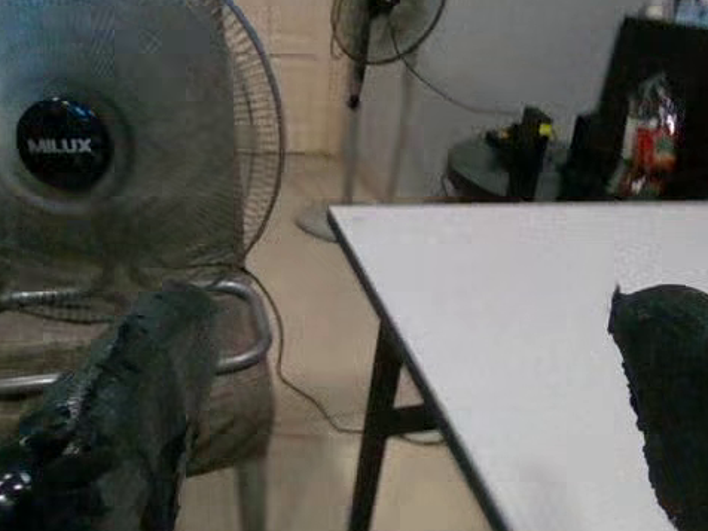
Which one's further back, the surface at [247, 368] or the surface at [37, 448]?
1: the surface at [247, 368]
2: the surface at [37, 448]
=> 1
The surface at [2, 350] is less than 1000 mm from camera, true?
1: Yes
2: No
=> 1
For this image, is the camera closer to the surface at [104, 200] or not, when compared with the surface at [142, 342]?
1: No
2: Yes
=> 1
